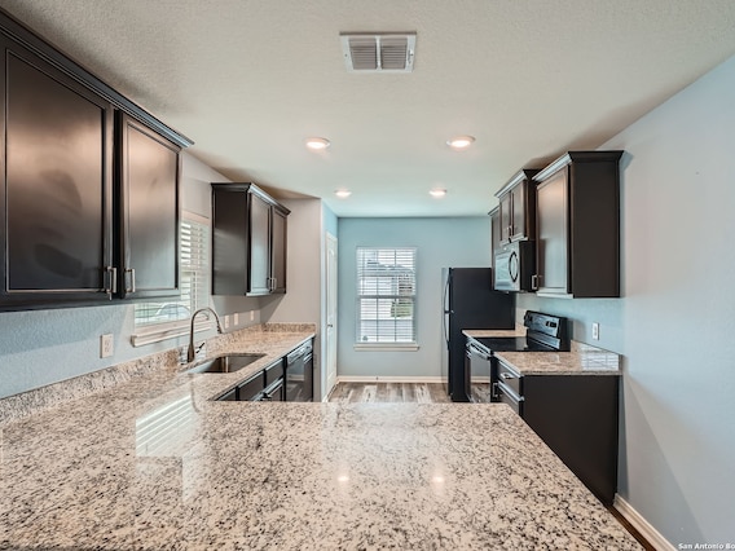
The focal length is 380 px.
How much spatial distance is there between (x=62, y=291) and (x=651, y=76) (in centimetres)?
253

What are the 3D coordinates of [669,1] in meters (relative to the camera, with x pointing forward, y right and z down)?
(1.19, 0.99, -0.89)

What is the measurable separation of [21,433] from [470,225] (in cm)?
489

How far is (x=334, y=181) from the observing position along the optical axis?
349 centimetres

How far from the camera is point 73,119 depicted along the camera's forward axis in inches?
56.1

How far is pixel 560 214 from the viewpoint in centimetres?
246

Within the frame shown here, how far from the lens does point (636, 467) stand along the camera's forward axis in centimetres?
212

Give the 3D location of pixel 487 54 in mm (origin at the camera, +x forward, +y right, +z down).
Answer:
(1494, 481, -883)

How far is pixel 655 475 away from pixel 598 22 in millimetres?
2191

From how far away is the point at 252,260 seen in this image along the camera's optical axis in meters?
3.23

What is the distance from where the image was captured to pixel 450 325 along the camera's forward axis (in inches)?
171

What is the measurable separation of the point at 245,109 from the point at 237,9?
30.3 inches

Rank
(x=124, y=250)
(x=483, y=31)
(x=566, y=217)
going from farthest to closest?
(x=566, y=217) → (x=124, y=250) → (x=483, y=31)

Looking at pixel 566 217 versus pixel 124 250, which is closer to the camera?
pixel 124 250

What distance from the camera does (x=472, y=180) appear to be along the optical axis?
3.35 meters

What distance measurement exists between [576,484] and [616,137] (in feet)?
7.29

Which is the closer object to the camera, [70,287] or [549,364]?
[70,287]

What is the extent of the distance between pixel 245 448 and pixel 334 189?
2.94 metres

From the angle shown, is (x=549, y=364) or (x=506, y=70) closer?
(x=506, y=70)

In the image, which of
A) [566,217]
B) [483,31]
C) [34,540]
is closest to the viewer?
[34,540]

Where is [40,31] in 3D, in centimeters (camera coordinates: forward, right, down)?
(146, -121, -90)

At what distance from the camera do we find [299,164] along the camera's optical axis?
9.86ft

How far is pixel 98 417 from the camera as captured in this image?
153 centimetres
